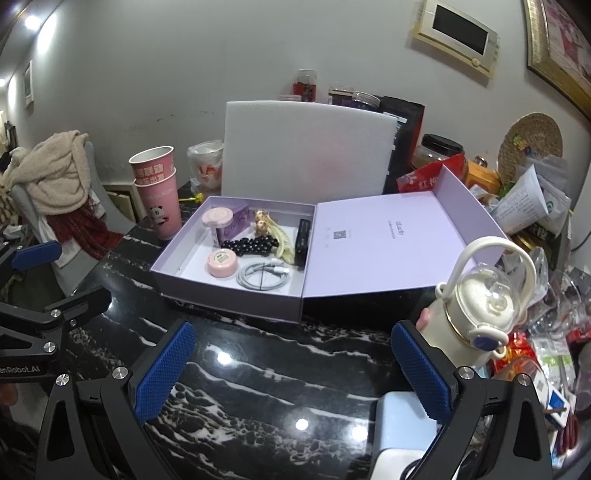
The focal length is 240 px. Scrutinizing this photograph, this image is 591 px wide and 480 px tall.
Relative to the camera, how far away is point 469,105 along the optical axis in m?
0.43

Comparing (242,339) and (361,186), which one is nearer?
(242,339)

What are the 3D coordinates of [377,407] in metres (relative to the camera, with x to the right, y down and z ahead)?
(0.093, 0.186, 0.209)

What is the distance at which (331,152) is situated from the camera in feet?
1.32

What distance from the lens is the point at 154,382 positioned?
6.4 centimetres

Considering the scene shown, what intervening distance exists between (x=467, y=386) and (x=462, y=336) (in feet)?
0.46

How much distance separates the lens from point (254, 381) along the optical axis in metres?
0.24

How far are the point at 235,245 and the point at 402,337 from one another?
1.099 feet

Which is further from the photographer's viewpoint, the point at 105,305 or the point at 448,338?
the point at 448,338

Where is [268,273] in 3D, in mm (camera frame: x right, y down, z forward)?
(-43, 53, 371)

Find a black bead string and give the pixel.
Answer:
[256, 245]

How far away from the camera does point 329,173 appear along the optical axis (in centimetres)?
42.2

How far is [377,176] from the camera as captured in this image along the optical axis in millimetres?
396

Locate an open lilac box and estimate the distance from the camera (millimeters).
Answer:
[227,295], 292 millimeters

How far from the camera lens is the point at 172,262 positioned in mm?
347

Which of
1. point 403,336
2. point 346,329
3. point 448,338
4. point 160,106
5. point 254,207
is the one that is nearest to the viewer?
point 403,336

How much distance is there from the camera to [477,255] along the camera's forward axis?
0.759 ft

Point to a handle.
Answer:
[459, 262]

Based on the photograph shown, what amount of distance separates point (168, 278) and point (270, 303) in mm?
147

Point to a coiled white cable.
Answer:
[263, 276]

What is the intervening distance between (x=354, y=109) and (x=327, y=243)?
0.761ft
